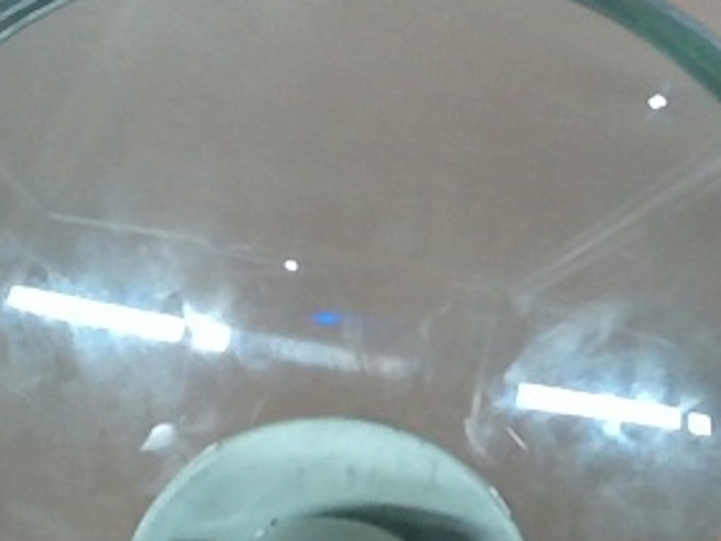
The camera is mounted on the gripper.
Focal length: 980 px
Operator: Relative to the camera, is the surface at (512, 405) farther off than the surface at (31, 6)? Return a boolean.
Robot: True
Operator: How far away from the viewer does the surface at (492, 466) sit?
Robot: Approx. 22.9 centimetres
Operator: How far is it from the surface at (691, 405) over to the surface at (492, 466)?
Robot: Approx. 4.8 centimetres
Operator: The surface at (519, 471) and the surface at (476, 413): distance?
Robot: Approx. 1.8 centimetres
